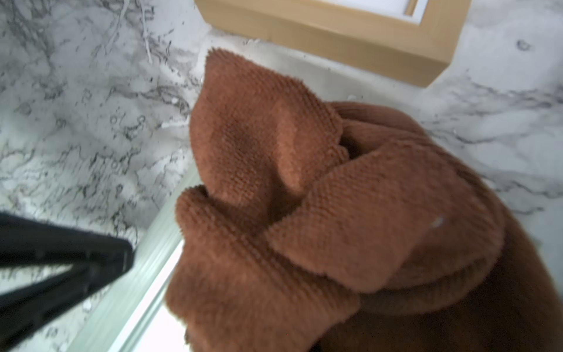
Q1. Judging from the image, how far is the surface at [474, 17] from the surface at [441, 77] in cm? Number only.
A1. 3.7

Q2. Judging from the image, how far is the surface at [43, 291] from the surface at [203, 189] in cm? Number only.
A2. 7.6

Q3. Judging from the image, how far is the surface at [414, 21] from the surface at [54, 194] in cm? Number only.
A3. 24.3

